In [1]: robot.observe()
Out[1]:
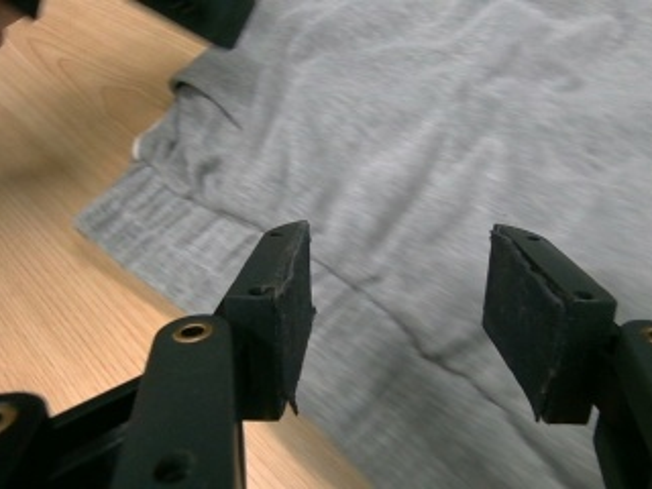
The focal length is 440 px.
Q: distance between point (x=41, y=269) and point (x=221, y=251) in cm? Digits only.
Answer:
8.4
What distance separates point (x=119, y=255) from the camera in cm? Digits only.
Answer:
20.4
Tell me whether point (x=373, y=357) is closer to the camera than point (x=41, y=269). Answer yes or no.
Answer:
Yes.
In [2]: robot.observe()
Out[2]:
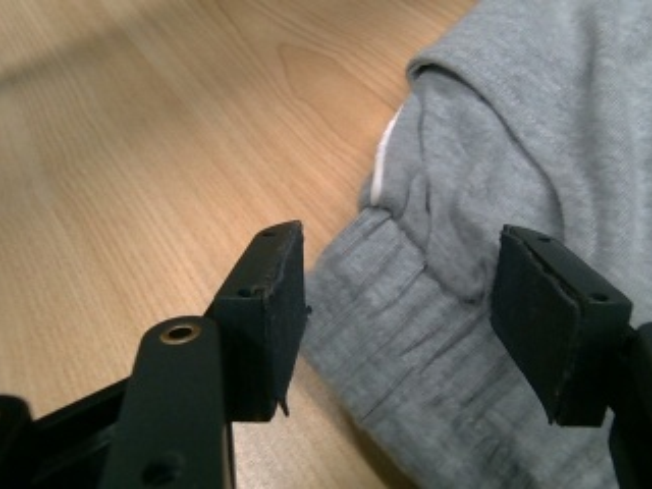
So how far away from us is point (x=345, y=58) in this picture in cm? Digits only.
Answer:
17.7
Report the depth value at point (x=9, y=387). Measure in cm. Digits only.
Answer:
13.1
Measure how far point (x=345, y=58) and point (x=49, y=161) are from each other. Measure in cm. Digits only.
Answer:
12.0
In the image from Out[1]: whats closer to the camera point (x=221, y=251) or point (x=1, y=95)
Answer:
point (x=221, y=251)
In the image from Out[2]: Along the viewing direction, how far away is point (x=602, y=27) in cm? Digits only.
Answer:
14.2
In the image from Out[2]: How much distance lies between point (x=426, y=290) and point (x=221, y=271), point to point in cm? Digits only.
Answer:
6.2
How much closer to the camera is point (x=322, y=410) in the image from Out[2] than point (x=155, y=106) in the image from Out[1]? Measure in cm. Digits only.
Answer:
15.0
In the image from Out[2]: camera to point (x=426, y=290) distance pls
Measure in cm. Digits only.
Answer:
12.2
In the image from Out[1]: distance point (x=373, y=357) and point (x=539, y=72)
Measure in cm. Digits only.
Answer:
16.7
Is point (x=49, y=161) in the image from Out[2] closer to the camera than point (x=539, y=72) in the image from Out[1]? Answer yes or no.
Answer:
Yes.
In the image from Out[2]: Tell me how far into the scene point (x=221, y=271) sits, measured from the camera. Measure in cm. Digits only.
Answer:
13.8
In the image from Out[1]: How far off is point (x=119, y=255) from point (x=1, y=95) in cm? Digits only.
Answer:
18.3
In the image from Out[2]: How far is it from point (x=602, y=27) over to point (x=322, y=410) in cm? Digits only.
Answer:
15.3
